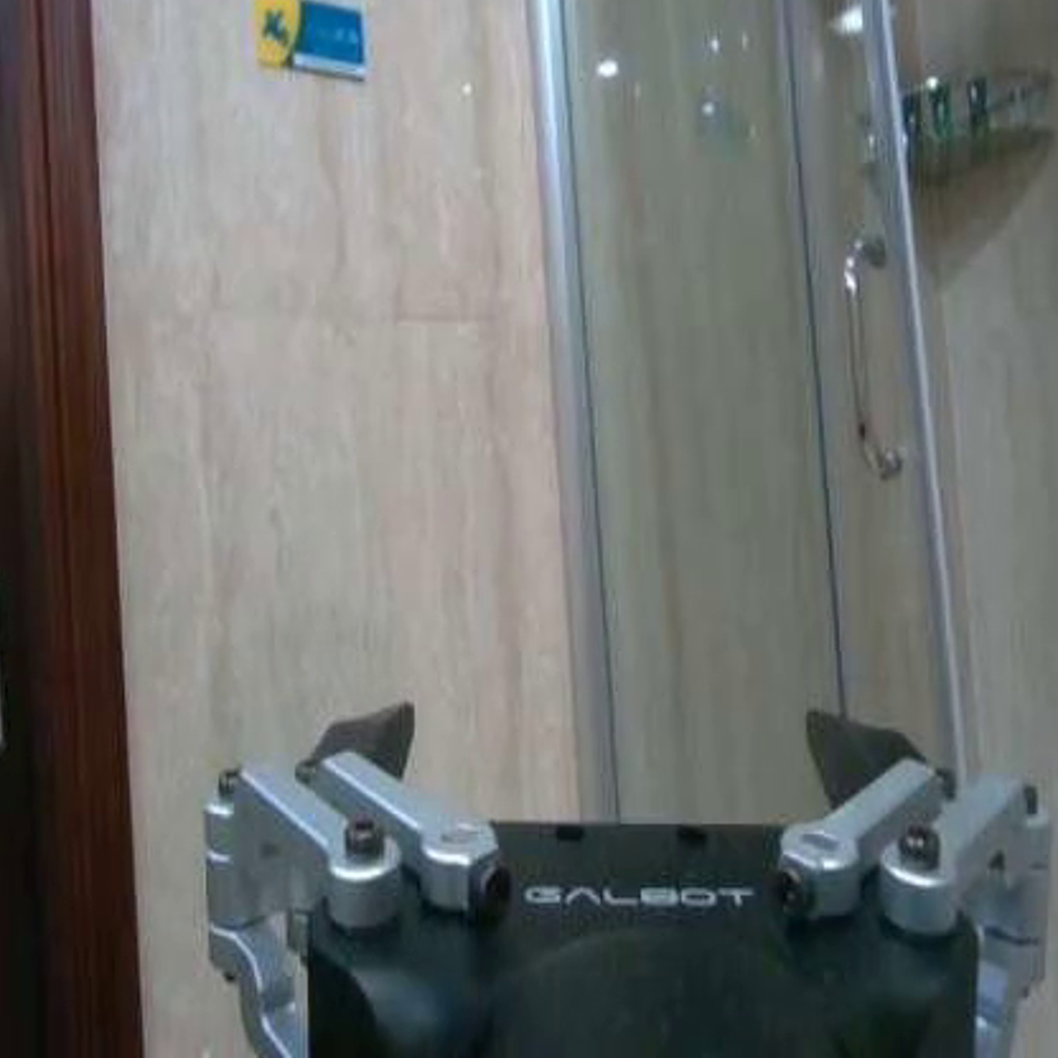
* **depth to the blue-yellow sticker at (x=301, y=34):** 92.0cm
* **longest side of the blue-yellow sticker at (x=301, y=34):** 11.8cm
